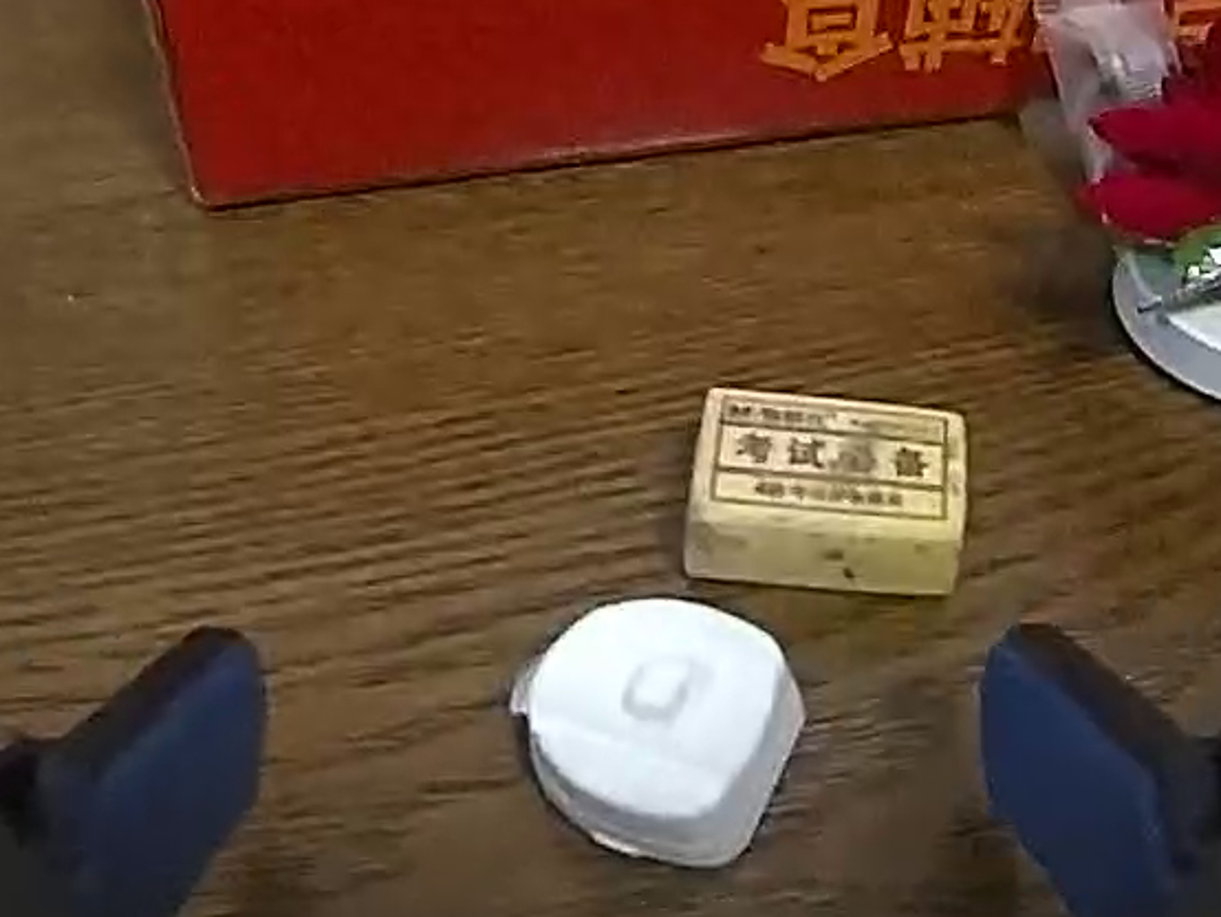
If the yellow eraser were knocked straight sideways toward the closer of the photo's left and right edges, which edge would it head for, right or left?
right
Which way should the gripper drift, right or left, to steer clear of the yellow eraser?
left
